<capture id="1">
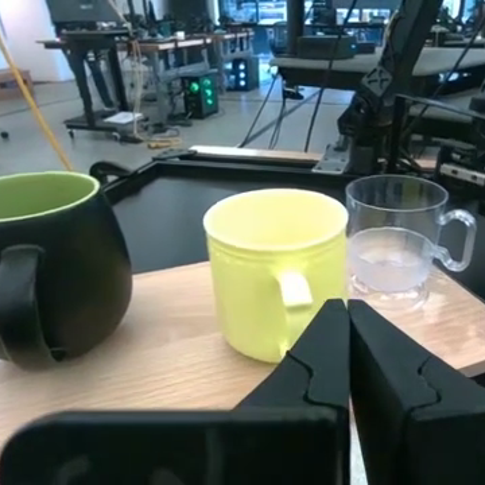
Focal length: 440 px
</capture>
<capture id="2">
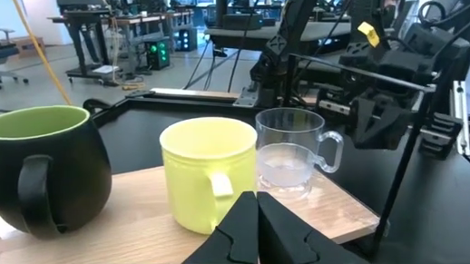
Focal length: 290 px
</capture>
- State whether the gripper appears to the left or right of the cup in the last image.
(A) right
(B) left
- A
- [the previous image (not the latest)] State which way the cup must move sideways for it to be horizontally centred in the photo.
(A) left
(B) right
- B
